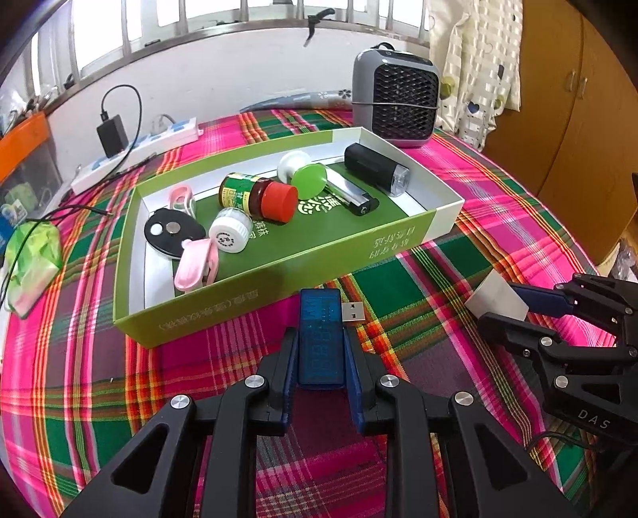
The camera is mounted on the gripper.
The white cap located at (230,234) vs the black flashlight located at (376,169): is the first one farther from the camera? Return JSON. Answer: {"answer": false}
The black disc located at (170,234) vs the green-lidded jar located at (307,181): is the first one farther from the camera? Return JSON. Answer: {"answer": false}
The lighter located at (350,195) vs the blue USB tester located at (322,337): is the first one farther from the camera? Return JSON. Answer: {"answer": true}
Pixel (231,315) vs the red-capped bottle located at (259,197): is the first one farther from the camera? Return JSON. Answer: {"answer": false}
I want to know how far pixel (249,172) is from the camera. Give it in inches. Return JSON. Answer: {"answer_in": 8.6}
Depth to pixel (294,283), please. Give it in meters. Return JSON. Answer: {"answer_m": 0.136}
